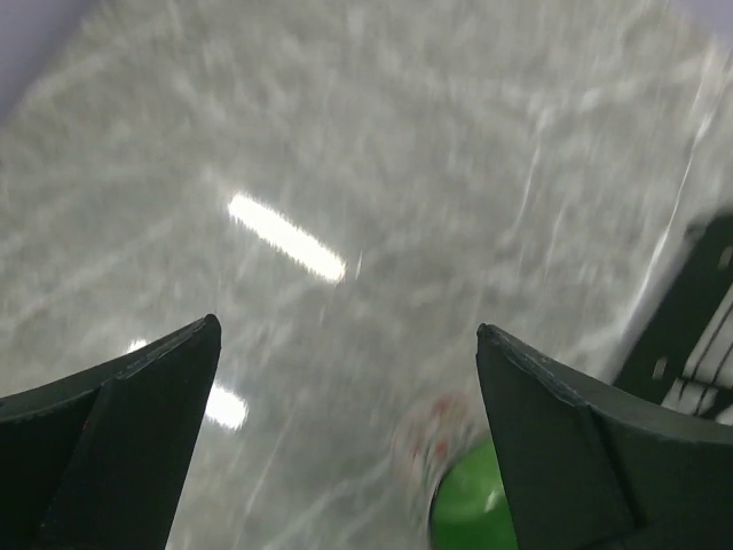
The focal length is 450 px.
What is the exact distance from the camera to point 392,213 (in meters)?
0.344

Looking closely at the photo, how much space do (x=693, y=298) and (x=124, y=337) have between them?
16.07 inches

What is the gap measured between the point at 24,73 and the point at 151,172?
0.111 m

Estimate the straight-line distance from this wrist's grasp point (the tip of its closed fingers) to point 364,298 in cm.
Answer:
19.0

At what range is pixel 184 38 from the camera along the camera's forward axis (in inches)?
12.93

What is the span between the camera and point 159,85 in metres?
0.325

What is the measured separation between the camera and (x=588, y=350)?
1.185ft

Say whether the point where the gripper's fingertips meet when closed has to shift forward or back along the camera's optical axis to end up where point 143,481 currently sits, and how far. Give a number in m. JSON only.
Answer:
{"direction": "back", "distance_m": 0.049}

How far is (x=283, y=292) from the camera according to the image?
331 mm

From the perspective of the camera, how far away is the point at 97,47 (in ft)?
1.051

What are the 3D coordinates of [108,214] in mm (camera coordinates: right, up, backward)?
(-183, 45, -317)

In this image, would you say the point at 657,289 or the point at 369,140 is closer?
the point at 369,140

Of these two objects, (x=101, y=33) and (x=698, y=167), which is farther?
(x=698, y=167)

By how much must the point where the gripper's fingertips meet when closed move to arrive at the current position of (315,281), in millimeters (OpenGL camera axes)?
(-31, 15, -185)

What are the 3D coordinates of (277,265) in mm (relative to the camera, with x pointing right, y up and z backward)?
(-64, 9, -332)

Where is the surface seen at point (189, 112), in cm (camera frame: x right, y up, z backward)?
(-12.9, 12.1, -32.7)

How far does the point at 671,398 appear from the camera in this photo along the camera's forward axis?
0.970 ft

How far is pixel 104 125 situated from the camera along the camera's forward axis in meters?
0.319

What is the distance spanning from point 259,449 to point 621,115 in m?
0.395

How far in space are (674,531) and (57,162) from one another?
1.251ft

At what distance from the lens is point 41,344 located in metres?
0.309

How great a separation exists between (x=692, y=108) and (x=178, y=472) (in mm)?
467

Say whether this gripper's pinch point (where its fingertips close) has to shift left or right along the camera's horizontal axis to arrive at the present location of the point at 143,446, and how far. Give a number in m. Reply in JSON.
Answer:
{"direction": "left", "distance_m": 0.044}

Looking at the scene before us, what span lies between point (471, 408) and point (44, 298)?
321mm

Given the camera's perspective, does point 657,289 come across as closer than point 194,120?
No
